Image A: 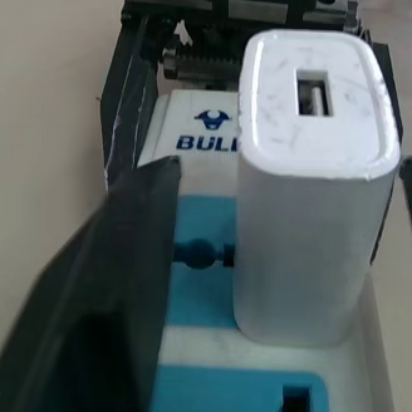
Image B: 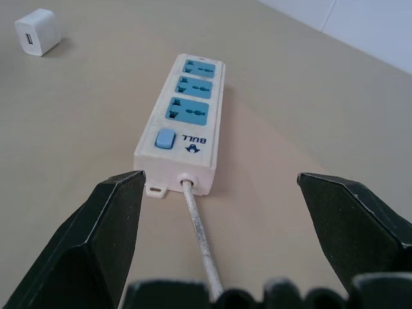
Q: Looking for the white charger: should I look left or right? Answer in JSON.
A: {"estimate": "left"}
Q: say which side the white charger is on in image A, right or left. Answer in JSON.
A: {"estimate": "right"}
